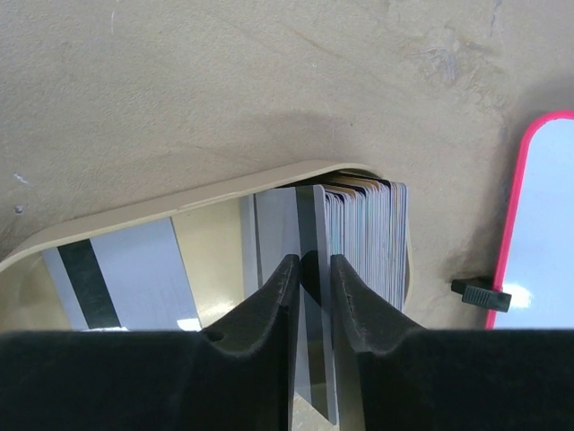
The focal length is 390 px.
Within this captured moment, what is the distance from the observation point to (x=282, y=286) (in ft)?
0.350

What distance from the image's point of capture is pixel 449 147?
0.253 m

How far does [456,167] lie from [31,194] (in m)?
0.240

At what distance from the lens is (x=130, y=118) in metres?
0.181

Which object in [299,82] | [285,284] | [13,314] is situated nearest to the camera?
[285,284]

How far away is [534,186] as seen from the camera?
25.5 cm

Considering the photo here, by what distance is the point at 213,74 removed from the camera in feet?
0.624

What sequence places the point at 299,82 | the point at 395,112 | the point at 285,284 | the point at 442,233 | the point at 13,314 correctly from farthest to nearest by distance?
the point at 442,233
the point at 395,112
the point at 299,82
the point at 13,314
the point at 285,284

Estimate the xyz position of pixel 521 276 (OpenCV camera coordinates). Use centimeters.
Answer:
(16.4, 4.2, 25.8)

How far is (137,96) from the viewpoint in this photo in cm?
18.0

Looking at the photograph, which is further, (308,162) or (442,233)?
(442,233)

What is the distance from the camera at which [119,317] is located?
0.187 metres

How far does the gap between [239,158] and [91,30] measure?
0.269ft

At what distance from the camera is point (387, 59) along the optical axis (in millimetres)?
223

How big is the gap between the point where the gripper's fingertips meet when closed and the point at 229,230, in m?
0.068

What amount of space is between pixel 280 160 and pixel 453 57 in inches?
5.26

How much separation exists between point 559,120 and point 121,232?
278 mm

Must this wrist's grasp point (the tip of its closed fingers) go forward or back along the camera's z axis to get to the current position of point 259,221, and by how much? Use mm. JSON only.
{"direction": "forward", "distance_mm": 34}

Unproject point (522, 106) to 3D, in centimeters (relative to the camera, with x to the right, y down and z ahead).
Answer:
(17.2, -8.0, 27.2)

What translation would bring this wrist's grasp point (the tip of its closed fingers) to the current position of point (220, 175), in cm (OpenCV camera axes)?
(-4.4, -3.8, 5.1)

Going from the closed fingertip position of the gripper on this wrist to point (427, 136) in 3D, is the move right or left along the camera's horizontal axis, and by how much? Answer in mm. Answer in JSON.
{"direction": "right", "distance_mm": 80}

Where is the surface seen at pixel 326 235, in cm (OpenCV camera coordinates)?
(1.4, 0.7, 14.2)

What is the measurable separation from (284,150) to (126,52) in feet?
0.279

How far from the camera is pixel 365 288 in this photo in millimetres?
104

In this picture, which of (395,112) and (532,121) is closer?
(395,112)
